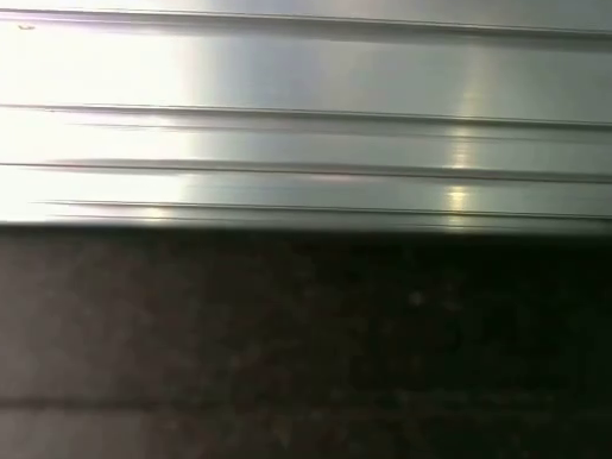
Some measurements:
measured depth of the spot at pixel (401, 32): 19.8 cm
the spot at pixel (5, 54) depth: 18.6 cm
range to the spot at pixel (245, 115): 19.3 cm
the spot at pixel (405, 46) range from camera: 19.8 cm
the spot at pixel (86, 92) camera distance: 18.8 cm
